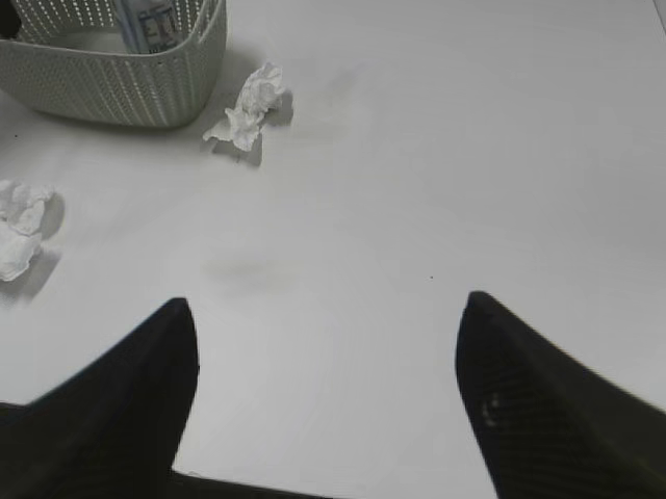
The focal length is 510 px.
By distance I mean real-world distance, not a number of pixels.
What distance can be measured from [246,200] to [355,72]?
0.188m

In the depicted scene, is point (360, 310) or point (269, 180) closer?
point (360, 310)

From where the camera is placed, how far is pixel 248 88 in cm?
43.7

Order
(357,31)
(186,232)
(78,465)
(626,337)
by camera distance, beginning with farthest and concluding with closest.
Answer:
(357,31)
(186,232)
(626,337)
(78,465)

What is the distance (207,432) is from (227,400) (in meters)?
0.020

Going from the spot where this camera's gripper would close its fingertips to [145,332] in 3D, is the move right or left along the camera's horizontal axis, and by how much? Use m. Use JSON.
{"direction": "left", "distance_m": 0.036}

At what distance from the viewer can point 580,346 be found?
1.056ft

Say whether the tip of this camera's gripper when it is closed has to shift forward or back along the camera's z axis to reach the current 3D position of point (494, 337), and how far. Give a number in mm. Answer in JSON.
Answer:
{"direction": "back", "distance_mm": 23}

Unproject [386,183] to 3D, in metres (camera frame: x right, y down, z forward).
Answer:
(0.041, -0.037, 0.404)

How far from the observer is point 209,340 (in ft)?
1.045

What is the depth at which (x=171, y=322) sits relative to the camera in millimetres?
104

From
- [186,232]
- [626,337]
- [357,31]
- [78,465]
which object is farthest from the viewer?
[357,31]

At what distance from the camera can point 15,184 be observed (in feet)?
1.163

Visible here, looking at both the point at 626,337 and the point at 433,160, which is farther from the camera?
the point at 433,160

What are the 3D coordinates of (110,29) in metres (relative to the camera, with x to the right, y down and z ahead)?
(-0.228, -0.205, 0.524)

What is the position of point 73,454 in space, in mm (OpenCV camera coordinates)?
(-33, 29, 65)

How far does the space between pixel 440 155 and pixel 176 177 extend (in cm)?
21.5

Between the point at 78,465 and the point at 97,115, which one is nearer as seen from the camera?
the point at 78,465

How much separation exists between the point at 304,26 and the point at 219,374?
15.16 inches

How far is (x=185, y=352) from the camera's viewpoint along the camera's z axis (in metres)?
0.111

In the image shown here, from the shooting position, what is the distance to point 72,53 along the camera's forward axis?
0.351 metres

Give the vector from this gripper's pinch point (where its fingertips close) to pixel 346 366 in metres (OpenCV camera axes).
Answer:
(0.008, 0.057, 0.189)

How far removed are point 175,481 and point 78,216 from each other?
0.205m

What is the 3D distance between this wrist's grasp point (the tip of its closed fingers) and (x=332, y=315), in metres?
0.212

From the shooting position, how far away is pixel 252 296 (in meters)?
0.338

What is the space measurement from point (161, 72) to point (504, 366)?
352 millimetres

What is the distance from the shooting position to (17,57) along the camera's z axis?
14.37 inches
